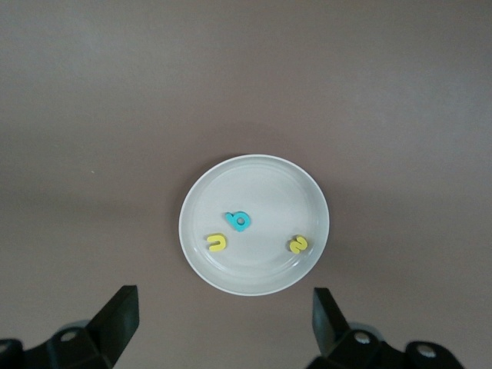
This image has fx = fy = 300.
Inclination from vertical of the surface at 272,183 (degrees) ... 82
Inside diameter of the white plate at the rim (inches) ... 7.4
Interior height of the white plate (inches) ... 0.8
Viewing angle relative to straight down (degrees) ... 13
